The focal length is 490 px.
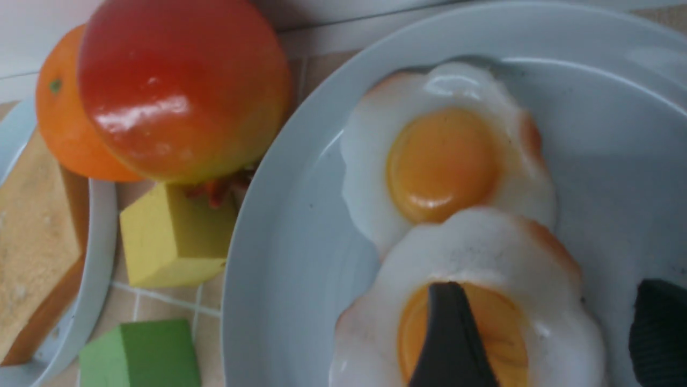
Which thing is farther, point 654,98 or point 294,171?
point 294,171

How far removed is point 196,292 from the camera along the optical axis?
0.246 metres

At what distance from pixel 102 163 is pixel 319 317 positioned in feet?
0.446

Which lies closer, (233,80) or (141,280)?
(233,80)

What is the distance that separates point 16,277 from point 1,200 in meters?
0.065

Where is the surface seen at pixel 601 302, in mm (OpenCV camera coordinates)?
(71, 28, 139)

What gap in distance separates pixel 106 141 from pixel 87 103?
1.5 centimetres

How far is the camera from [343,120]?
0.192 meters

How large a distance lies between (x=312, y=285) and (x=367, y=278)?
0.027 m

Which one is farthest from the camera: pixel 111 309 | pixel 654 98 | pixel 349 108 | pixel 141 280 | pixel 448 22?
pixel 111 309

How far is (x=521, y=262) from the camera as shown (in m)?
0.134

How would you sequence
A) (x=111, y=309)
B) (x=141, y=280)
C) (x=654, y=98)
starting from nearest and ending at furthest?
(x=654, y=98) < (x=141, y=280) < (x=111, y=309)

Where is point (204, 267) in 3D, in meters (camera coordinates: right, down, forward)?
(-0.068, 0.030, 0.222)

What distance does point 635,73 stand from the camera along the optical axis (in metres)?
0.131

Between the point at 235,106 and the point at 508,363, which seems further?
the point at 235,106

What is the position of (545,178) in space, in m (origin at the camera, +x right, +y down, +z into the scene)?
(0.059, -0.007, 0.150)

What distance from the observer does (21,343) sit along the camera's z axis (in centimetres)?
30.0

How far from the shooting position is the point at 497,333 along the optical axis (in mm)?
132

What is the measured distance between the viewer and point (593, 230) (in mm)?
143

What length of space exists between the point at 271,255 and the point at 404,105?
0.279 ft

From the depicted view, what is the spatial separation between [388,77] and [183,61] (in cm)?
7.2

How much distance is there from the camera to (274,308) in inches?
8.02

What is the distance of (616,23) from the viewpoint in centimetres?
12.9
